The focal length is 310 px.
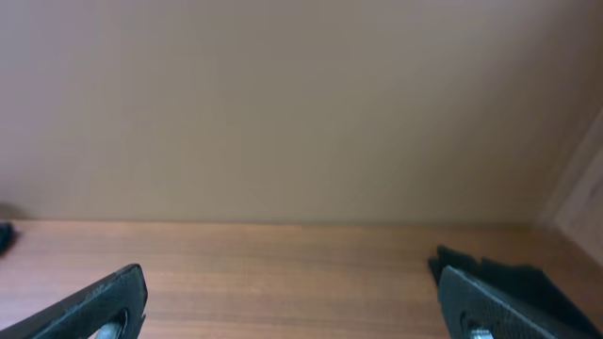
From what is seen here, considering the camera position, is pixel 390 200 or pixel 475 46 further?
pixel 390 200

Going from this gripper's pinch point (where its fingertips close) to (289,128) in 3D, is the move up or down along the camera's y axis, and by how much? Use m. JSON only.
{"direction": "up", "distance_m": 0.107}

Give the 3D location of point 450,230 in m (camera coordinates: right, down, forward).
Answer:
(0.333, 0.135, 0.665)

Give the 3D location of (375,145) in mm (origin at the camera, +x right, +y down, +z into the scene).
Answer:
(143, -43, 571)

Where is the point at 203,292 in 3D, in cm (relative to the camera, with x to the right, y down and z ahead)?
(-16.1, 20.8, 51.1)

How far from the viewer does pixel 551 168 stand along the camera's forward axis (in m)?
0.590

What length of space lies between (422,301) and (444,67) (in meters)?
0.387

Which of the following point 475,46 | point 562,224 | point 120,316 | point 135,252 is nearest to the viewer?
point 120,316

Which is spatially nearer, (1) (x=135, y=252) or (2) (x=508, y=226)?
(1) (x=135, y=252)

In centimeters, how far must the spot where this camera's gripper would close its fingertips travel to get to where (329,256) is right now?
51.6

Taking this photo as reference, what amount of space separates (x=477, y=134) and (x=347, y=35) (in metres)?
0.303

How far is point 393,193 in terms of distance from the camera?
62.3 cm

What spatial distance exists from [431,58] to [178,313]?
1.875 feet

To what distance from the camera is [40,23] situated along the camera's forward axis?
470mm

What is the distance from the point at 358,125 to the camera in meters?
0.551

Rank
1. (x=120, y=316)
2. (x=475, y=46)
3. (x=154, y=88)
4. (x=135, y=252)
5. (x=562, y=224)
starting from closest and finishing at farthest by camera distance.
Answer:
1. (x=120, y=316)
2. (x=475, y=46)
3. (x=154, y=88)
4. (x=135, y=252)
5. (x=562, y=224)

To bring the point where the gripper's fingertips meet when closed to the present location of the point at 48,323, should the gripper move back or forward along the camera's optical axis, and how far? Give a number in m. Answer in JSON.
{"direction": "back", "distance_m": 0.036}

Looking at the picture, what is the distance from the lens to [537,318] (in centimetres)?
6.2

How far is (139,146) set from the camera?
576 millimetres

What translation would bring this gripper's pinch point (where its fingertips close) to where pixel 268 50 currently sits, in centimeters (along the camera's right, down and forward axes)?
(-4.9, -22.4, 39.2)

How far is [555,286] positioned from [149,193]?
77.9cm

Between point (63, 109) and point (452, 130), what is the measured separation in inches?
27.68

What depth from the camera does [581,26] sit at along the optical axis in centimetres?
46.9

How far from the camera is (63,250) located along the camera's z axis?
0.595 m

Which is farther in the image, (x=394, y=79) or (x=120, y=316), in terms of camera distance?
(x=394, y=79)

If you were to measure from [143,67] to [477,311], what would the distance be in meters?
0.559

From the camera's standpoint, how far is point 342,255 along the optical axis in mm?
592
